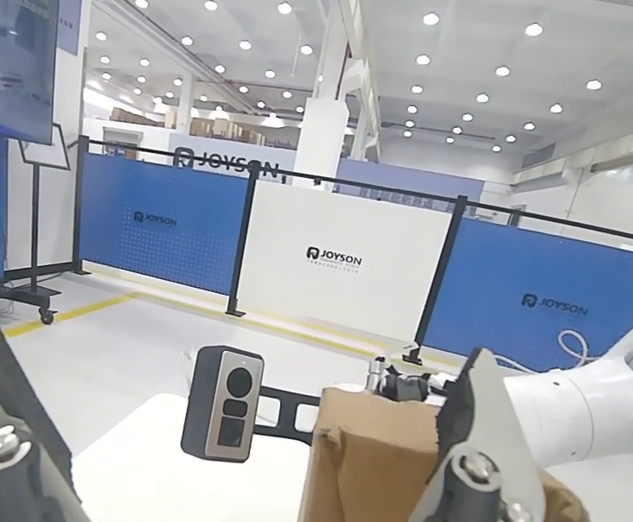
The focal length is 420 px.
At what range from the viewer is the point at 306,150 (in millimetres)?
5123

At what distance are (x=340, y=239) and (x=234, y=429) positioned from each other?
109.51 inches

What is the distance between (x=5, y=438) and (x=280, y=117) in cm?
665.6

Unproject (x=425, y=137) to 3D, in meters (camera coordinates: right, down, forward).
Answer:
(1.658, -1.888, 7.135)

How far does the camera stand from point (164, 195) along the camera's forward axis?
320.8 cm

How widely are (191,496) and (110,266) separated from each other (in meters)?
3.345

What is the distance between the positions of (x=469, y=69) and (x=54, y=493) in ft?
23.600

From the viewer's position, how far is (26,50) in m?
2.057

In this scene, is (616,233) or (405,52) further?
(405,52)

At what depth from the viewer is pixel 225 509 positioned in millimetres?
452

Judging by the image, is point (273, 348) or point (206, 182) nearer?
point (273, 348)

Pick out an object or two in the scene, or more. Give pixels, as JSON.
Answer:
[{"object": "carton", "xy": [356, 490]}]

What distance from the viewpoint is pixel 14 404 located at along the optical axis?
0.236 ft

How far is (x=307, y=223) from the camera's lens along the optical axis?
3021 mm

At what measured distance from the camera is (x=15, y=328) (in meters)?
2.061

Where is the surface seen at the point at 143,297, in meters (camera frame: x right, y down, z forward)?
(-1.366, 0.274, 3.148)

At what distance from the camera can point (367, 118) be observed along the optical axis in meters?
6.636

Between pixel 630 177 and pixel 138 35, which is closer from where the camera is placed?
pixel 138 35
